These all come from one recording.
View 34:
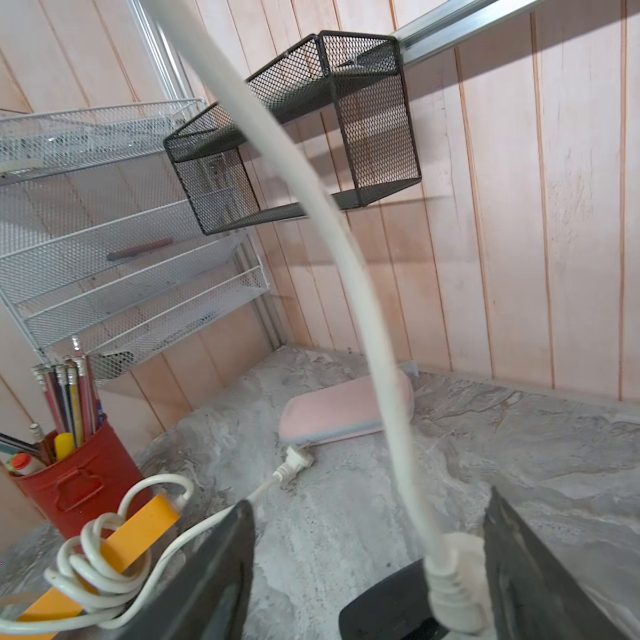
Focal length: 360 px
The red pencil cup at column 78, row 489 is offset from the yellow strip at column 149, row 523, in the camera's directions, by 104mm left, 9mm up and 45mm forward.
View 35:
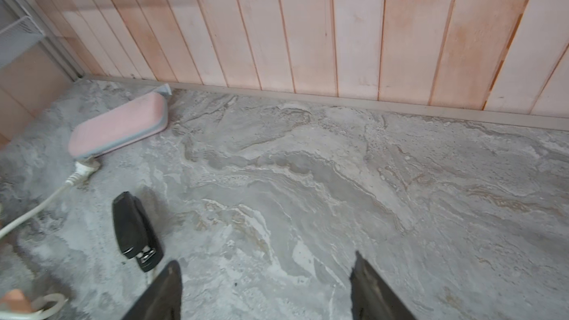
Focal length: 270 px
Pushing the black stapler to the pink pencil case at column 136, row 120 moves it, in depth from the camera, farther
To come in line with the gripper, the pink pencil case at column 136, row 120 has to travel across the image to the right.
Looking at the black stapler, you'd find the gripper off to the right in this shot.
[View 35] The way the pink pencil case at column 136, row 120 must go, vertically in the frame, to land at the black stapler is down.
